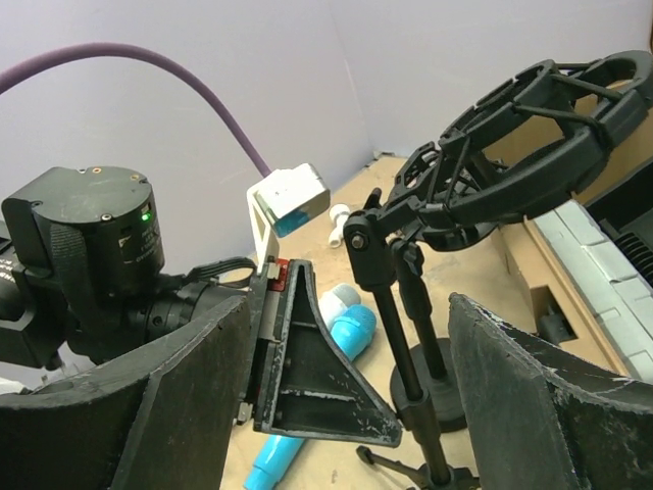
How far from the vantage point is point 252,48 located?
81.1cm

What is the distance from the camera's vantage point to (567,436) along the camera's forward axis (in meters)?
0.070

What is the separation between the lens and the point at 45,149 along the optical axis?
655mm

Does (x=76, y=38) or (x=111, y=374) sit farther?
(x=76, y=38)

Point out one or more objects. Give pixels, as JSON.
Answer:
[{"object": "shock mount", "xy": [532, 133]}]

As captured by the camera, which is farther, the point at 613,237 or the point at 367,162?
the point at 367,162

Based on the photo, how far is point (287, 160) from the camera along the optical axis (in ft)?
2.982

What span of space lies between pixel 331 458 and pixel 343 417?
0.214 m

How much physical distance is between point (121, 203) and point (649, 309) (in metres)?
0.322

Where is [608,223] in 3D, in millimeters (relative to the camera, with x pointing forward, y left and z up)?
(469, -311, 24)

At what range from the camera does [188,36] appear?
0.738m

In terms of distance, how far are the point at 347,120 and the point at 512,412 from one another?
94.2cm

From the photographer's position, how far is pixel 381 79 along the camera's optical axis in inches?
35.26

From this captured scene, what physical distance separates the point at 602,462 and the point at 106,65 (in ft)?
2.552

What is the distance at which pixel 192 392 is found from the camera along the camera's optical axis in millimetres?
99

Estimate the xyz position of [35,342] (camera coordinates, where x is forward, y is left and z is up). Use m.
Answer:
(0.258, 0.165, -0.055)

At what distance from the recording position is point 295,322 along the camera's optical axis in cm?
26.2
